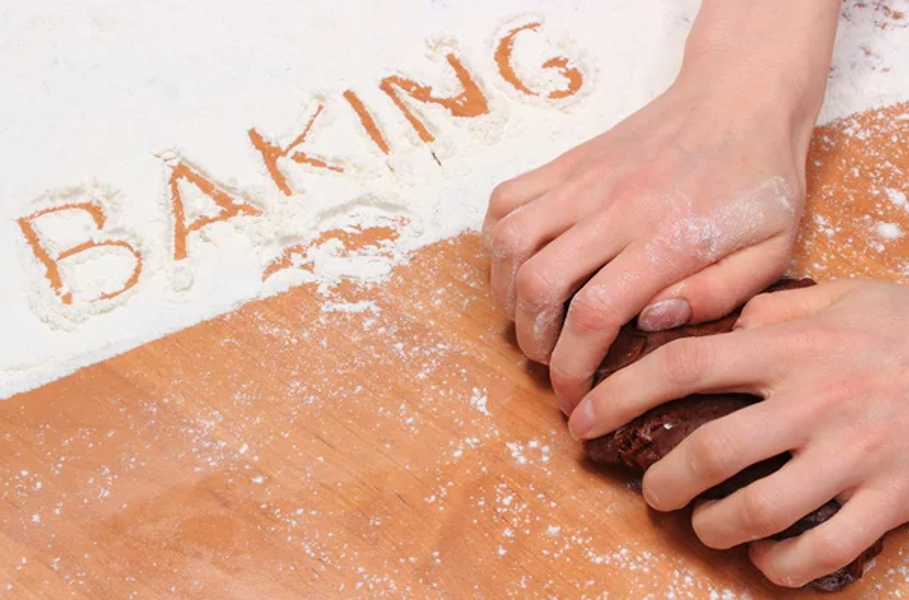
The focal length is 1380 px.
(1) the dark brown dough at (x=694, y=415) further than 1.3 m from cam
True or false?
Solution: false
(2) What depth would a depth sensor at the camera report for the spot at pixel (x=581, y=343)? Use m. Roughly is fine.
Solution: 0.56 m
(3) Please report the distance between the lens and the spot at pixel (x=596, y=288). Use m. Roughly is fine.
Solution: 0.56 m
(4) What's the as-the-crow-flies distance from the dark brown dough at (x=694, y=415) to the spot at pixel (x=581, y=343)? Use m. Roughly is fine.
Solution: 0.05 m
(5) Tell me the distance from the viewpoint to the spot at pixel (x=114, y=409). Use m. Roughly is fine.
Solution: 0.61 m
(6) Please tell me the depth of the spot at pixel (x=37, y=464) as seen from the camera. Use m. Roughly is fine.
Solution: 0.60 m
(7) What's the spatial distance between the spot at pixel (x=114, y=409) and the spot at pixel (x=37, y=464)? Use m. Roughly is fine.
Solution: 0.04 m
